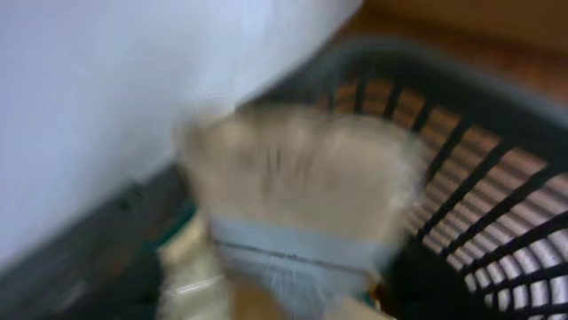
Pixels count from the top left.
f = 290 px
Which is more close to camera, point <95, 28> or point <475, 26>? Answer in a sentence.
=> It looks like point <95, 28> is nearer.
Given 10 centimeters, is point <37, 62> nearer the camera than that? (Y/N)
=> N
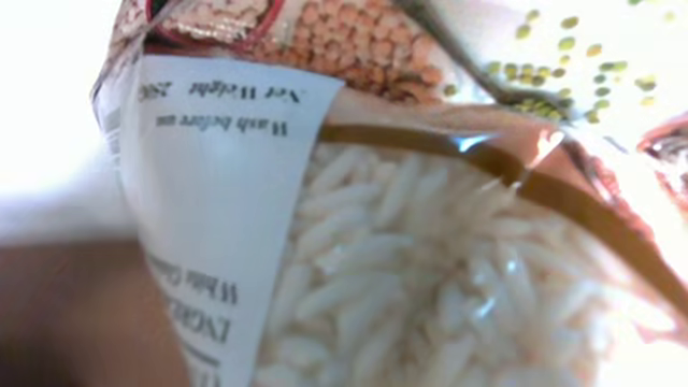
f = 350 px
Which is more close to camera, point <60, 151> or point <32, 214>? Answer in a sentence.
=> It looks like point <60, 151> is nearer.
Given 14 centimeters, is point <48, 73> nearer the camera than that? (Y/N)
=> N
